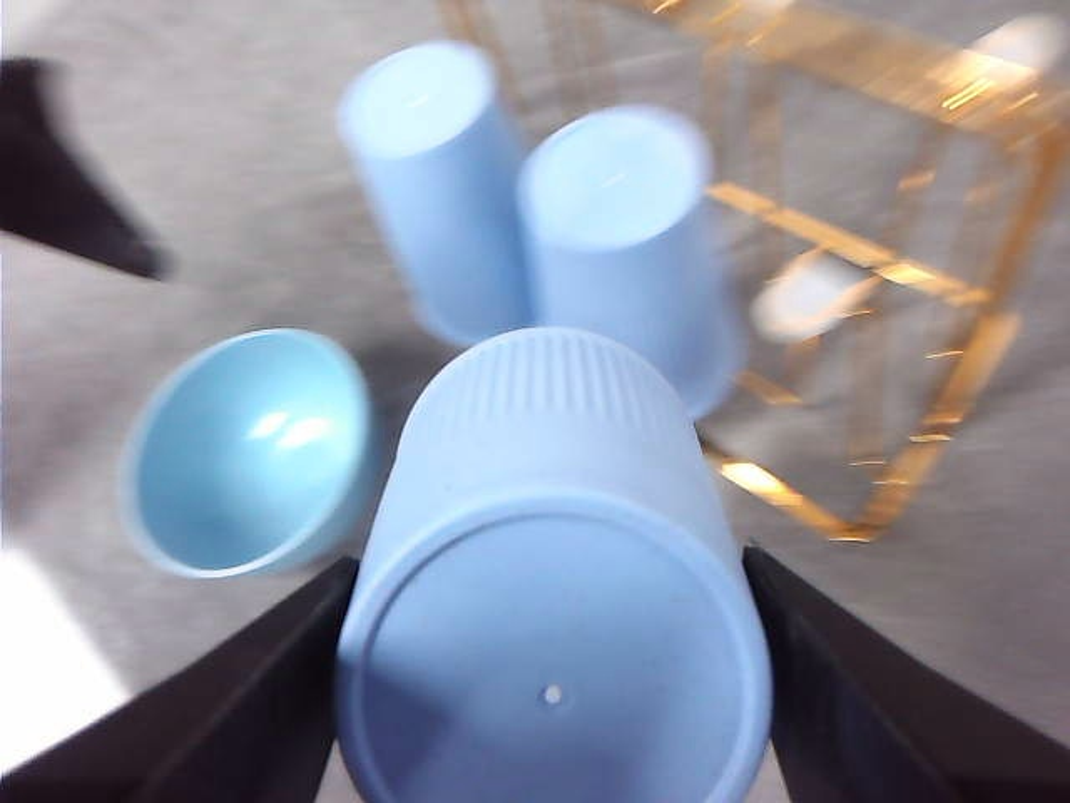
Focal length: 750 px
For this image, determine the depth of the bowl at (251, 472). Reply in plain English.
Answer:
The z-distance from the camera to the bowl at (251, 472) is 36.2 cm.
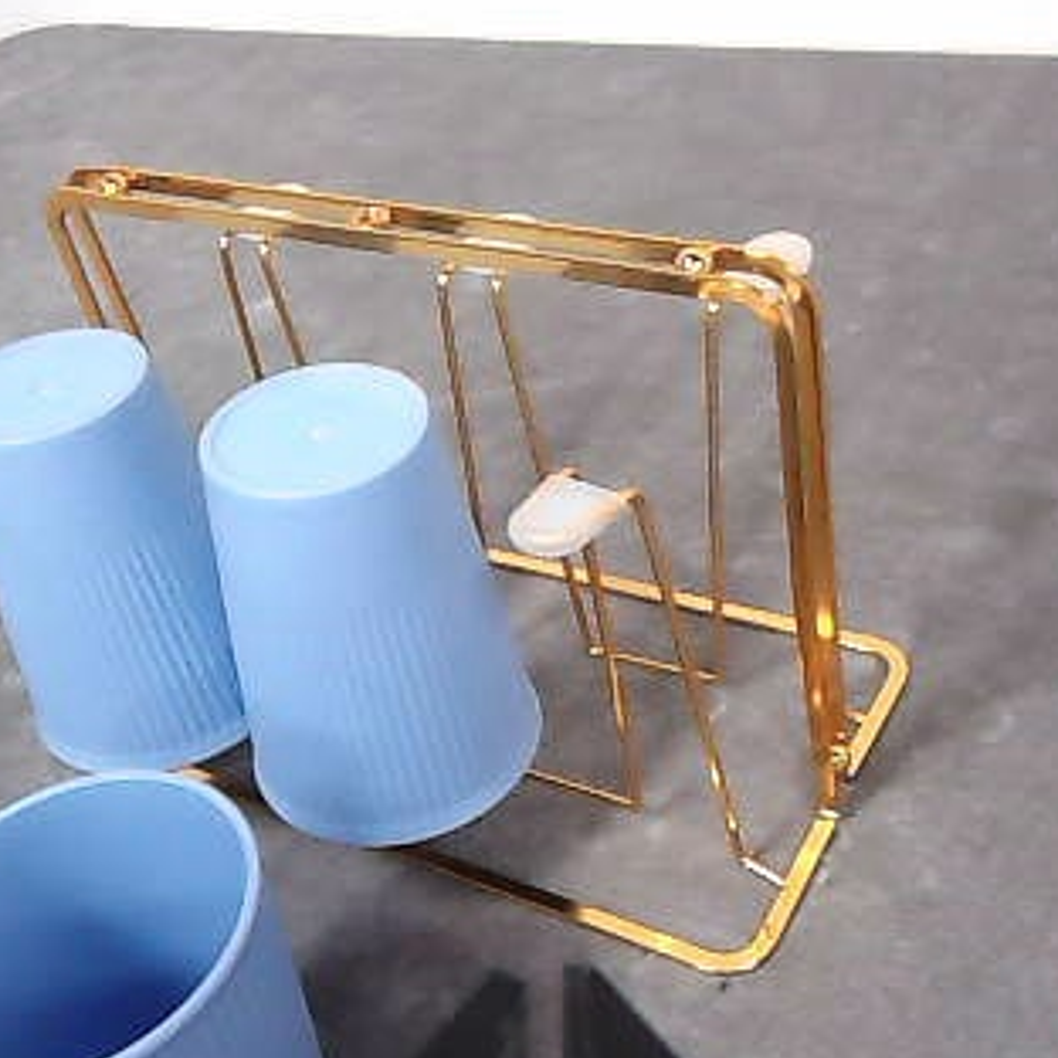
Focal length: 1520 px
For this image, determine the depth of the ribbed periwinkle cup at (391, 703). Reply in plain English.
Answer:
The z-distance from the camera to the ribbed periwinkle cup at (391, 703) is 38.1 cm.
